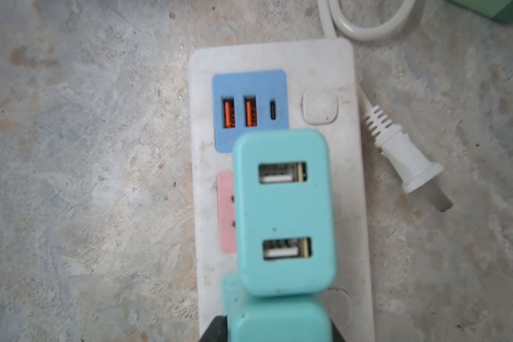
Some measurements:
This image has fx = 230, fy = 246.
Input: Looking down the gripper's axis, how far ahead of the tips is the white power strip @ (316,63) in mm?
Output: 73
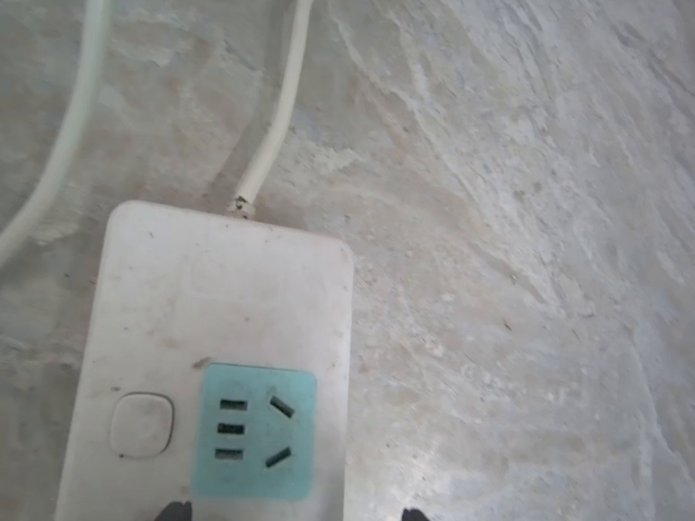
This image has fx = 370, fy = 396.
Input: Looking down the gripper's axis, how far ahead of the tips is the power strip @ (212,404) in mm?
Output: 15
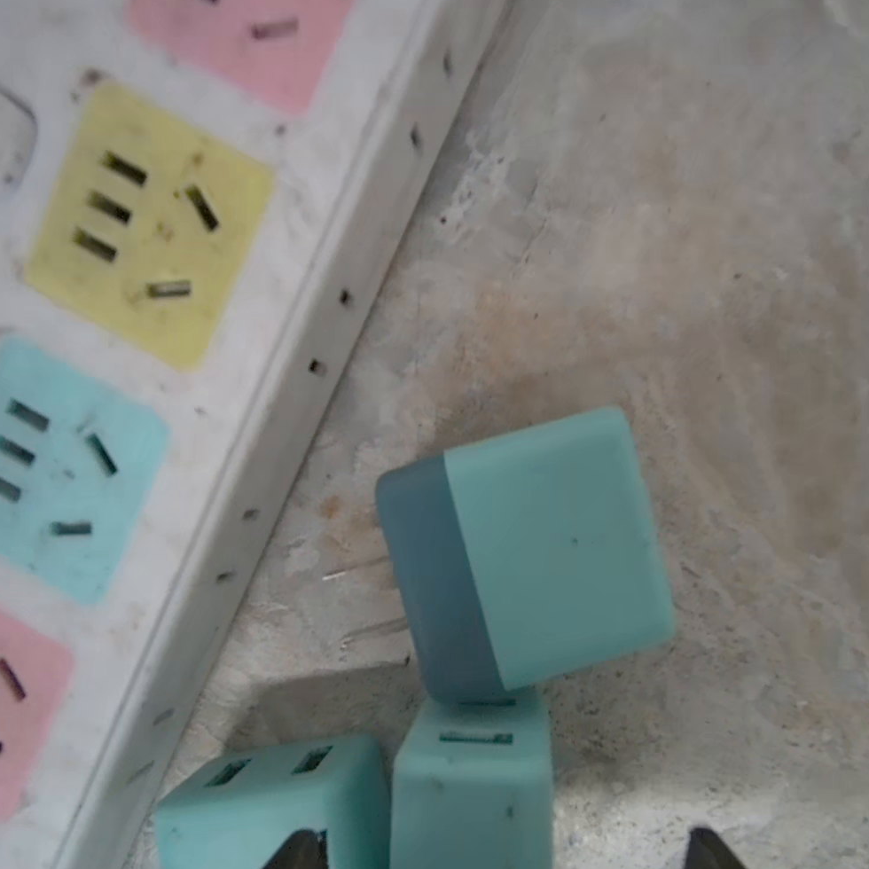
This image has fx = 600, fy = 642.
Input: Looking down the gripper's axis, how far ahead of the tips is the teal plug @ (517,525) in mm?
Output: 29
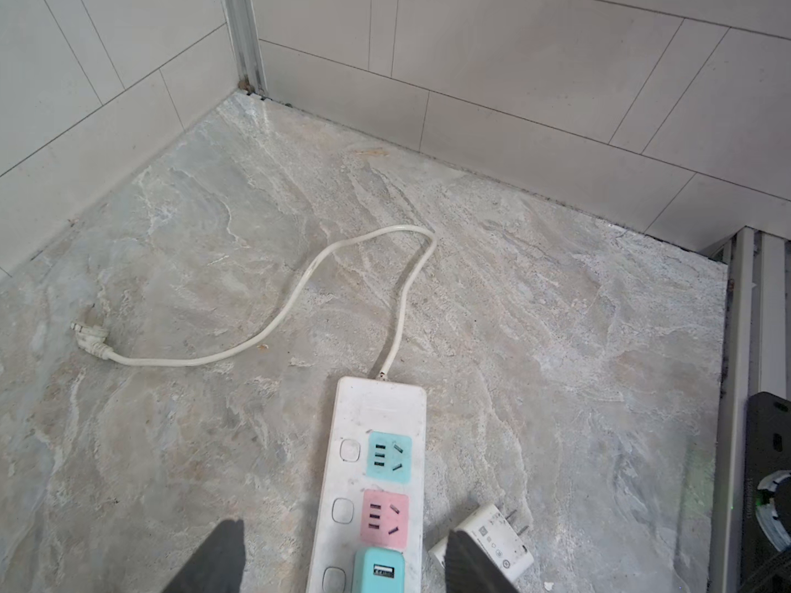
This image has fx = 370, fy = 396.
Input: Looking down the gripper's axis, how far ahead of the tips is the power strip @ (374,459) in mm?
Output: 150
